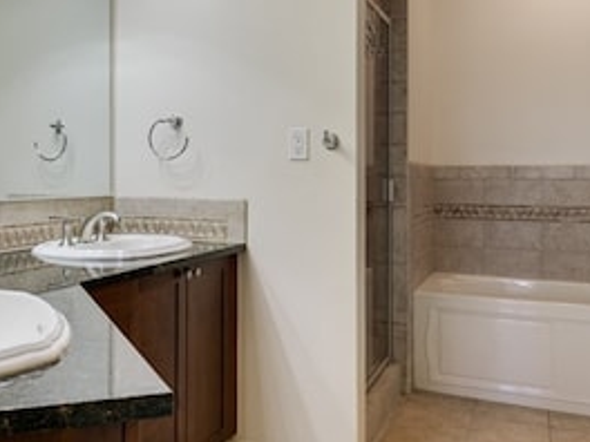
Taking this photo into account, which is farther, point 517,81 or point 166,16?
point 517,81

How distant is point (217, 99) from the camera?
93.4 inches

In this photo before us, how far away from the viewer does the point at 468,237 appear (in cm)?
401

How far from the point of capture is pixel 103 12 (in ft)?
8.03

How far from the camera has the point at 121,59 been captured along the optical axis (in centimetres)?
249

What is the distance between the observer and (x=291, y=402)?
238 centimetres

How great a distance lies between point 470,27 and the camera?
392 cm

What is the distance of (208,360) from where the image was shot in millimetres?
2201

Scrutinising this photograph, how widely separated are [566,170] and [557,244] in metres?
0.43

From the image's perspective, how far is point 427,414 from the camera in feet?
10.2

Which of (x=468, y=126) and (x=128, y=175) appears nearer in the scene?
(x=128, y=175)

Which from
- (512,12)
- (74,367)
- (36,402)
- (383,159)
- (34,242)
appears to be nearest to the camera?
(36,402)

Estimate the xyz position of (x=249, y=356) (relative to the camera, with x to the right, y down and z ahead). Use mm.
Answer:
(-193, 512, 2413)

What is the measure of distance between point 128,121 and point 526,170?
246 cm

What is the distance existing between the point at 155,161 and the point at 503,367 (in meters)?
2.01

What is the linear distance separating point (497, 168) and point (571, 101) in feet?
1.77

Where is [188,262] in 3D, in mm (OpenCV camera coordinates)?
(-363, 134, 2032)

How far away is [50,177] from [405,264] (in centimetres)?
184

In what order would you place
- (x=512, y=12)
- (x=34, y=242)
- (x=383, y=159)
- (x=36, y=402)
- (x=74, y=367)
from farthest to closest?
(x=512, y=12) → (x=383, y=159) → (x=34, y=242) → (x=74, y=367) → (x=36, y=402)

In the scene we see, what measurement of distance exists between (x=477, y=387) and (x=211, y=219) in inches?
68.1

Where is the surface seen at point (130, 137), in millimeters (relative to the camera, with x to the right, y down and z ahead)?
(-701, -355, 2502)

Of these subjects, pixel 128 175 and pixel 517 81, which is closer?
pixel 128 175

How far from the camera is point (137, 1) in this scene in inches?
96.3
